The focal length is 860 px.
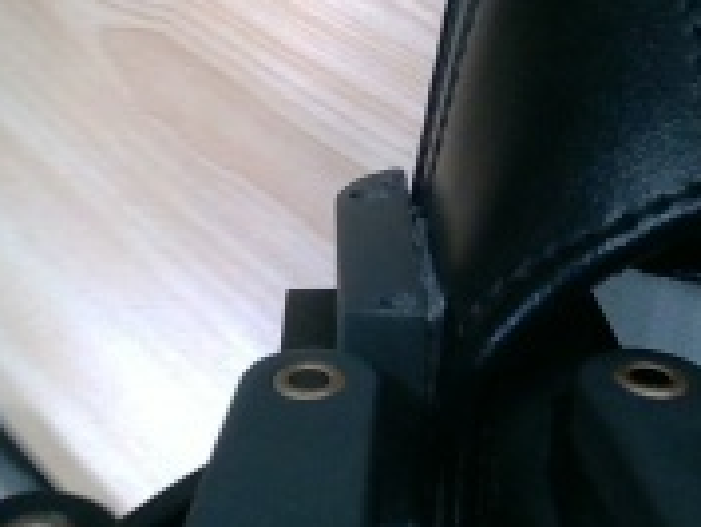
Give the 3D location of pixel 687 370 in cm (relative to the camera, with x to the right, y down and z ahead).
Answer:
(3.0, 0.9, 7.6)

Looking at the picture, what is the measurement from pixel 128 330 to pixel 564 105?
0.20 metres

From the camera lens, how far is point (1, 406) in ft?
0.94

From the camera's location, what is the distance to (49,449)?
27.6 centimetres

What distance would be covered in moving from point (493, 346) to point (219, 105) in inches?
7.03

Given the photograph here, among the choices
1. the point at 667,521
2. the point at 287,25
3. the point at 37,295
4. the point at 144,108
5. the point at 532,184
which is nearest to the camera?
the point at 667,521

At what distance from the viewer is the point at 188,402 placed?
248 mm

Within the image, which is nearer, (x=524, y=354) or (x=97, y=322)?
(x=524, y=354)

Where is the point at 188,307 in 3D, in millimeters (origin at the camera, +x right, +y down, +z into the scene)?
(-46, 12, 248)

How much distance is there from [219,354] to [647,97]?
0.599 feet

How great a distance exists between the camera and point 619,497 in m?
0.07

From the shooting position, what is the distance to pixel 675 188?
7.3cm

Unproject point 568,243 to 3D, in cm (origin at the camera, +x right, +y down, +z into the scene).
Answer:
(1.9, -0.2, 7.7)

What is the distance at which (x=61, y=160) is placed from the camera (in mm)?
275

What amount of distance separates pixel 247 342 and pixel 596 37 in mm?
171

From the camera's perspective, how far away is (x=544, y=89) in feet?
0.27

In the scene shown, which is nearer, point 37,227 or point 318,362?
point 318,362

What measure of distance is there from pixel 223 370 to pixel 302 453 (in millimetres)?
178

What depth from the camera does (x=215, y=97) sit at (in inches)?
9.59

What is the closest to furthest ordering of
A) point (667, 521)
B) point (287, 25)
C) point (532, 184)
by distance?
point (667, 521) < point (532, 184) < point (287, 25)

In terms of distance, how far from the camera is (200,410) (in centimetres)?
24.6

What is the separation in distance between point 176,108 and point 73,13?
5.6 cm
